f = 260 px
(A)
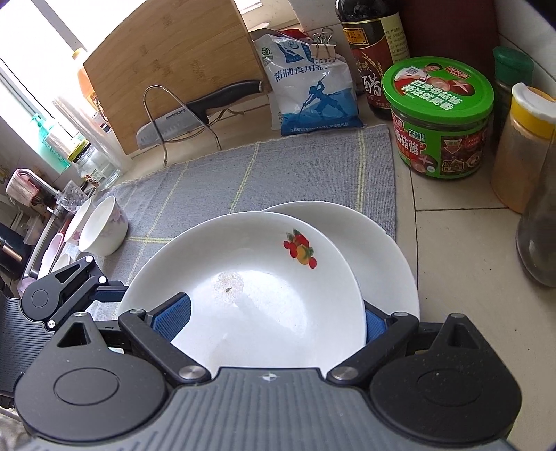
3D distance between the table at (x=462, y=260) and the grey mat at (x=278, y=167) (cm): 22.2
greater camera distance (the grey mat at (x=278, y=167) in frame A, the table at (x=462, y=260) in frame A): grey mat
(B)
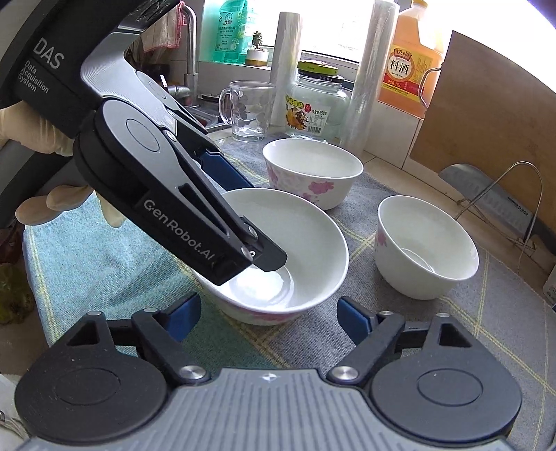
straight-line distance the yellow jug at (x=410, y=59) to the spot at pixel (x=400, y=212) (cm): 32.2
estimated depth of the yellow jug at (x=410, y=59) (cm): 32.2
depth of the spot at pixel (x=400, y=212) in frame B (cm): 23.4
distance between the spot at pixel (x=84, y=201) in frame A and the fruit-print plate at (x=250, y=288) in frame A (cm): 67.9
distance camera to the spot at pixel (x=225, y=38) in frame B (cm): 57.7
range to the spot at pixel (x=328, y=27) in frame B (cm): 49.8
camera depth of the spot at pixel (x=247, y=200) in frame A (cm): 29.1
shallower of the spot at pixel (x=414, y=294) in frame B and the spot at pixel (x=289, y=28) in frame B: spot at pixel (x=414, y=294) in frame B
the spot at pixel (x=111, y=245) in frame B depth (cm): 20.6
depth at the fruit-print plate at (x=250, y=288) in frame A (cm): 16.2
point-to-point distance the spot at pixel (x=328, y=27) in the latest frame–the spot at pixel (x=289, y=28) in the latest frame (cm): 23.6
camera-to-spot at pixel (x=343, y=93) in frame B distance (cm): 39.3
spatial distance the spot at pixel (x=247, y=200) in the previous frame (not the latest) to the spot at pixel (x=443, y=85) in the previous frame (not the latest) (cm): 23.4
